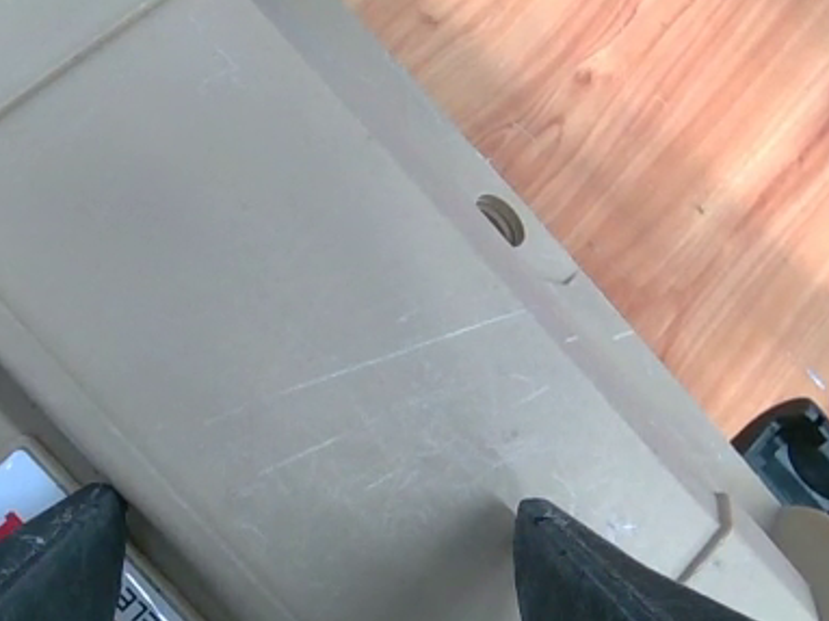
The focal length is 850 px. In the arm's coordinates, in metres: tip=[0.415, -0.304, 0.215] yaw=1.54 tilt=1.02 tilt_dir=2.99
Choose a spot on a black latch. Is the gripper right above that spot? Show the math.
Black latch: pixel (799, 455)
Where the gripper would land: (316, 508)
Gap right in the image ≈ 0.158 m
Gap up in the image ≈ 0.020 m
Image right, in the arm's axes = (cos(yaw), sin(yaw)) = (cos(1.54), sin(1.54)) = (0.031, 1.000)
Image up, in the arm's axes = (-sin(yaw), cos(yaw)) = (-1.000, 0.031)
Move = gap right * image right + gap up * image up = 0.158 * (0.031, 1.000) + 0.020 * (-1.000, 0.031) = (-0.015, 0.159) m
Goal = tip + move = (0.415, -0.304) + (-0.015, 0.159) = (0.400, -0.145) m
Distance to move = sqrt((-0.015)^2 + 0.159^2) = 0.160 m
Lined up (within 0.02 m)? 0.160 >= 0.02, so no
